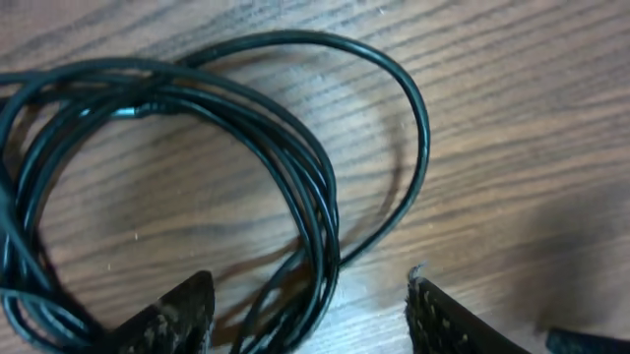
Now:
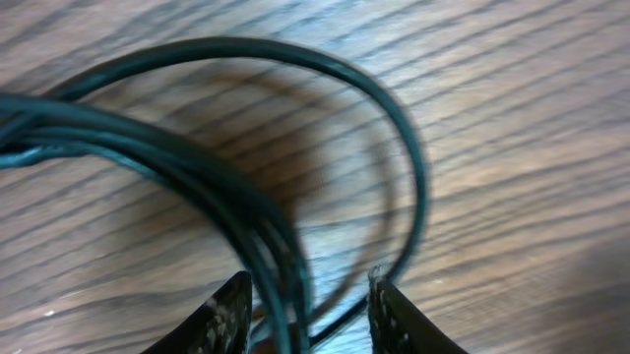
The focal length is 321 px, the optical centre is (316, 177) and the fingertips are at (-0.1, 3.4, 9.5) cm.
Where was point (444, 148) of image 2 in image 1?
[438, 123]
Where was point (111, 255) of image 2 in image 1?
[188, 193]
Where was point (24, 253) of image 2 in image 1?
[122, 187]
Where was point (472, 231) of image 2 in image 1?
[457, 187]
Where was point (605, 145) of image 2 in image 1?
[553, 125]
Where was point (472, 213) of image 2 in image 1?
[456, 173]
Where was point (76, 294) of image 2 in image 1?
[158, 223]
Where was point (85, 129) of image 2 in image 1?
[192, 89]
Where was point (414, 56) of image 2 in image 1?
[418, 52]
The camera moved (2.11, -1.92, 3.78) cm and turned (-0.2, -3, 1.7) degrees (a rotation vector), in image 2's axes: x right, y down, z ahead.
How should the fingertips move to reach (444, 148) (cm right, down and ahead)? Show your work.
In image 1: (438, 123)
Lens distortion: small
Without the rotation = (438, 123) rotated by (0.2, 3, -1.7) degrees = (456, 117)
Shift in y = 117 - 148 = -31 px
Pixels from centre = 117 - 177 = -60 px
Depth = (focal length · move down - pixels from centre · move ahead) / shift = (321 · (-1.92) - (-60) · 3.78) / (-31) = (-616.32 - (-226.8)) / (-31) = -389.52 / (-31) = 12.6 cm
Right of the camera = (x - centre x) · depth / focal length = (444 - 316) · 12.6 / 321 = 5.0 cm
Down from the camera = (y - centre y) · depth / focal length = (148 - 177) · 12.6 / 321 = -1.1 cm
From the fingertips = (right, down, depth) - fingertips = (5.0, -1.1, 12.6) - (-0.1, 3.4, 9.5) = (5.1, -4.5, 3.1) cm
Would closing now pinch that exact spot? no
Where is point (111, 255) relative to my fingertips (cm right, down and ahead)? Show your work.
In image 1: (188, 193)
Lens distortion: small
Without the rotation = (188, 193) rotated by (0.2, 3, -1.7) degrees = (208, 195)
Shift in x = 208 - 111 = 97 px
Pixels from centre = 208 - 316 = -108 px
Depth = (focal length · move right - pixels from centre · move ahead) / shift = (321 · 2.11 - (-108) · 3.78) / 97 = (677.31 - (-408.24)) / 97 = 1085.55 / 97 = 11.2 cm
Right of the camera = (x - centre x) · depth / focal length = (111 - 316) · 11.2 / 321 = -7.2 cm
Down from the camera = (y - centre y) · depth / focal length = (255 - 177) · 11.2 / 321 = 2.7 cm
From the fingertips = (right, down, depth) - fingertips = (-7.2, 2.7, 11.2) - (-0.1, 3.4, 9.5) = (-7.1, -0.7, 1.7) cm
Would closing now pinch that exact spot? no
